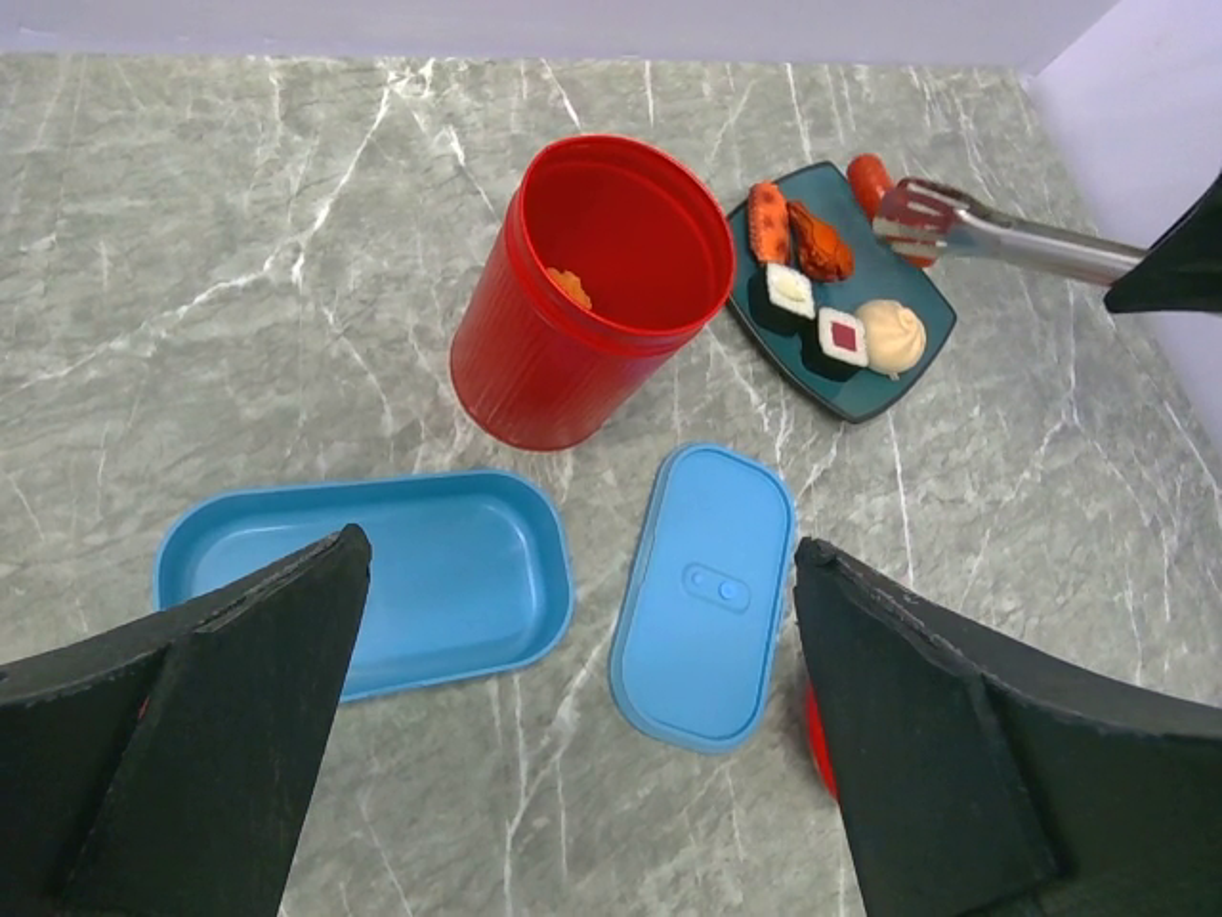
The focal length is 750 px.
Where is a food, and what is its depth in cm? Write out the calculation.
Position in the image: (892, 325)
Endpoints: (885, 301), (903, 371)
Span in pixels = sqrt((903 - 885)^2 + (371 - 301)^2) = 72 px
Physical span: about 5.3 cm
Depth = focal length * physical span / span in pixels = 750 * 5.3 / 72 = 55.2 cm
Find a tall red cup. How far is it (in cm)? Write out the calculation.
Position in the image: (604, 209)
Endpoints: (521, 445), (666, 154)
Span in pixels = sqrt((666 - 521)^2 + (445 - 154)^2) = 325 px
Physical span: about 17.6 cm
Depth = focal length * physical span / span in pixels = 750 * 17.6 / 325 = 40.6 cm
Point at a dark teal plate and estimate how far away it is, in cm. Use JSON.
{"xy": [884, 276], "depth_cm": 59.3}
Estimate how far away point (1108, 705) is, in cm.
7.0
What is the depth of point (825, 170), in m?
0.598
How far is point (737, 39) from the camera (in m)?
0.620
